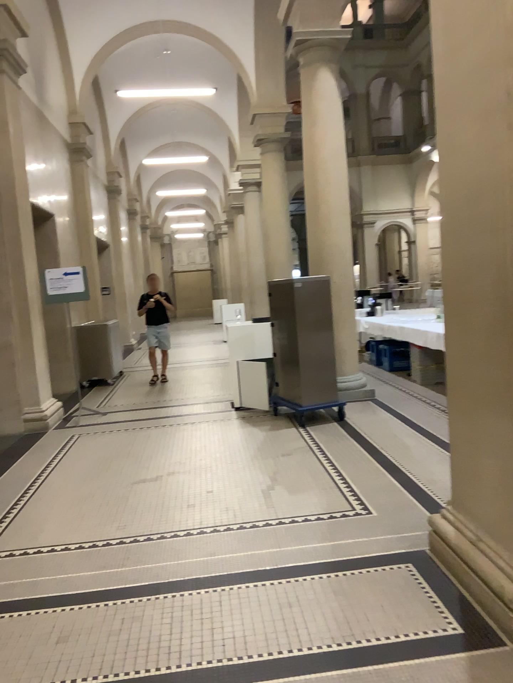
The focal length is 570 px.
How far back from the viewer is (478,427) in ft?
8.13

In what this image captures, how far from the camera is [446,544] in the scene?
2.73 metres

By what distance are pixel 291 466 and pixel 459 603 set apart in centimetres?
209

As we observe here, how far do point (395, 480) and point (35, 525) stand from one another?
243cm

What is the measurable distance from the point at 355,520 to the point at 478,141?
2.19m

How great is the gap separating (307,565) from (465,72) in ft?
7.89

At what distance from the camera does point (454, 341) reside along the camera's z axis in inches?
104

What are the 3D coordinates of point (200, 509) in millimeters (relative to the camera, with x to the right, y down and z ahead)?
(-373, 1112, 3721)

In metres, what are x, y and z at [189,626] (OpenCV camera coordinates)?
(-0.29, 1.23, 2.44)

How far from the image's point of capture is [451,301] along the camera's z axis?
105 inches

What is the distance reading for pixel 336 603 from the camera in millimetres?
2537

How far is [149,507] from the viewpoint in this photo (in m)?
3.83

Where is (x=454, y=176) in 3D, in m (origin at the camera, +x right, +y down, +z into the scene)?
(0.87, -0.73, 2.53)

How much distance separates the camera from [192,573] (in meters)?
2.90

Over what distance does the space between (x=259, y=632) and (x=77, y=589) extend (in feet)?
3.33

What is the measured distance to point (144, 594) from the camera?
2730 mm

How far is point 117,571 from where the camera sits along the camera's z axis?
9.80ft
